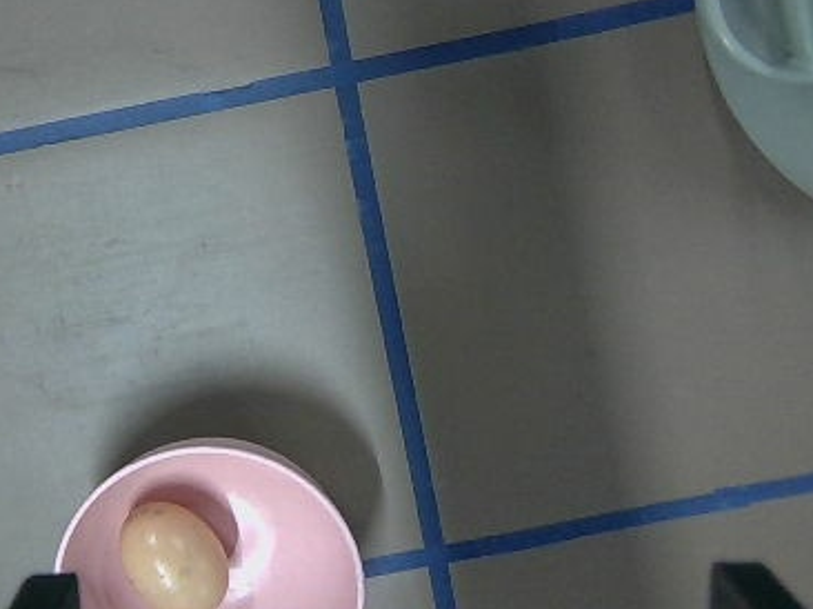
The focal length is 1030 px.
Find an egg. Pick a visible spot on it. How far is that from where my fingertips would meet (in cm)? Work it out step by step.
Where the fingertips would meet: at (385, 592), depth ≈ 16.0 cm
Egg: at (174, 558), depth ≈ 46.2 cm
Forward = object depth − fingertip depth = 46.2 − 16.0 = 30.2 cm
Right of the fingertips ≈ -7.3 cm
Down from the fingertips ≈ 9.5 cm
Distance = √(forward² + right² + down²) = √(30.2² + (-7.3)² + 9.5²) = 32.5 cm
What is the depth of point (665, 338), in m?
0.482
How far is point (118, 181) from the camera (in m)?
0.469
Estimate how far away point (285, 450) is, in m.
0.493
